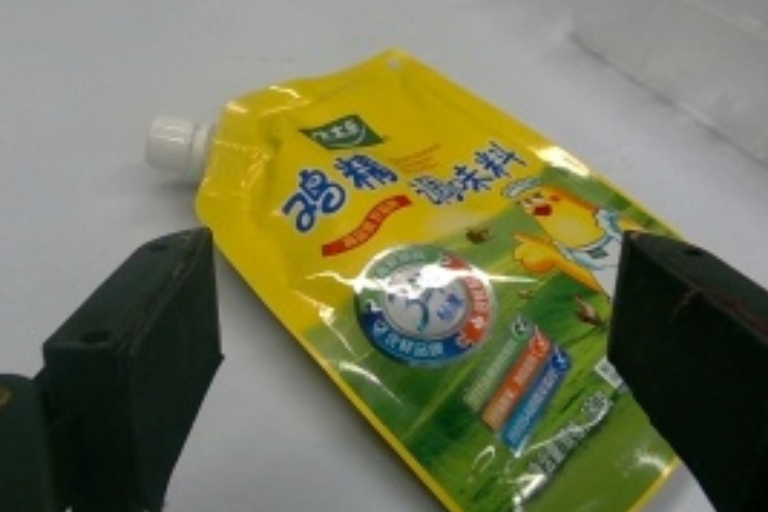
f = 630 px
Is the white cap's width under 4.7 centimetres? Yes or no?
yes

